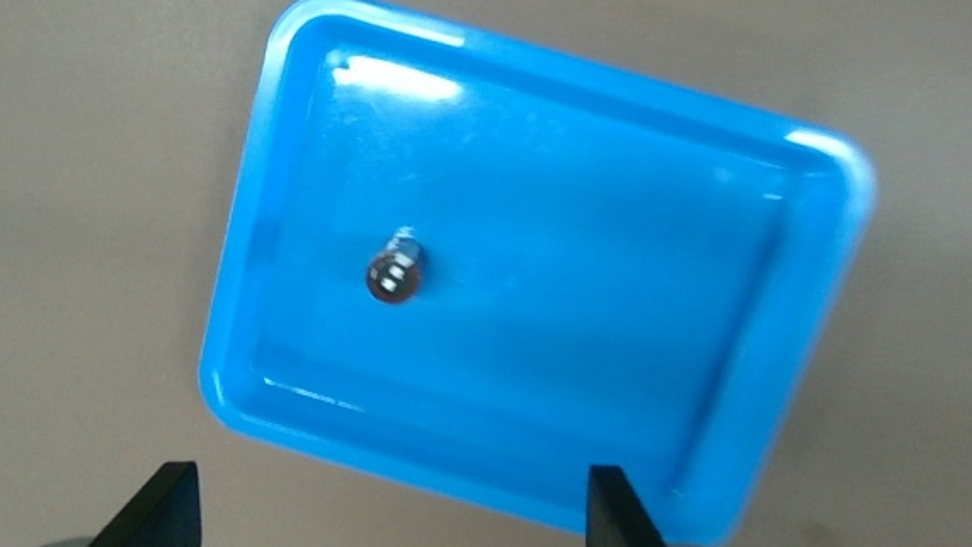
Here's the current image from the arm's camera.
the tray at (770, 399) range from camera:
0.374 metres
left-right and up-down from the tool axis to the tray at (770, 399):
right 0.201 metres and down 0.040 metres
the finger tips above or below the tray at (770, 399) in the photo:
below
